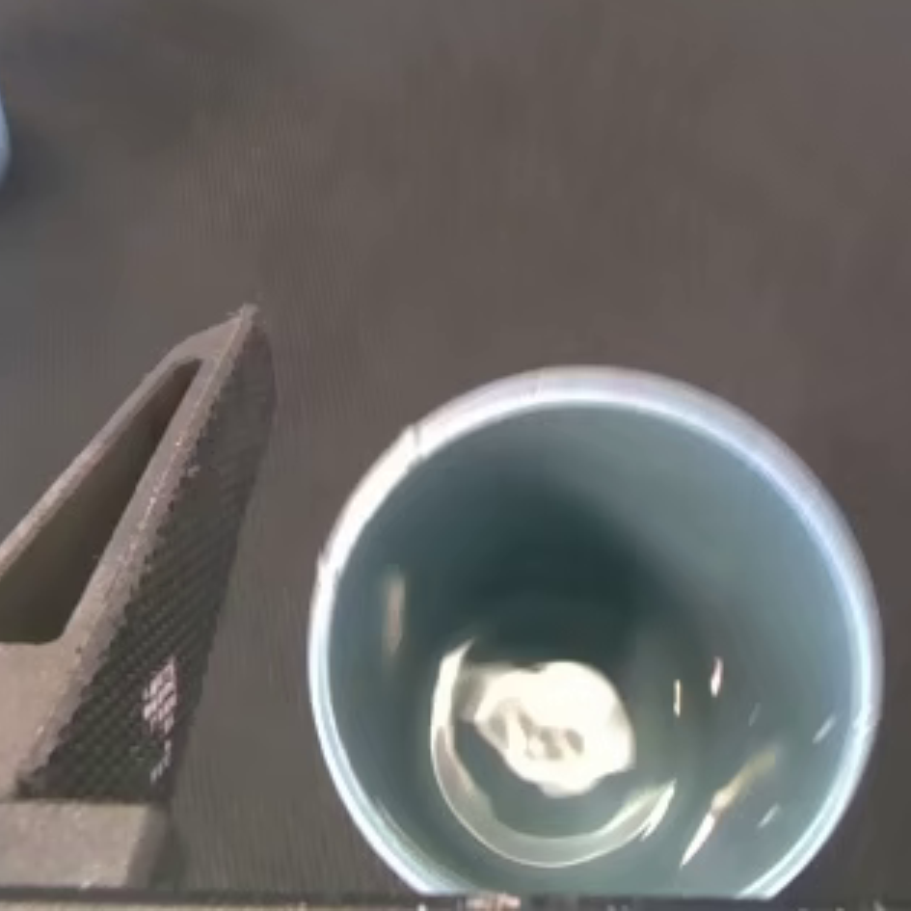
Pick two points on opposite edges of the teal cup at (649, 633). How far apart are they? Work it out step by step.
Actual span ≈ 7.1 cm
Opposite edges: (313, 627), (877, 638)
Span in the image = √((877 - 313)² + (638 - 627)²) = 564 px
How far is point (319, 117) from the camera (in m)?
0.283
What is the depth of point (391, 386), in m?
0.243
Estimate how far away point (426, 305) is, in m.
0.255
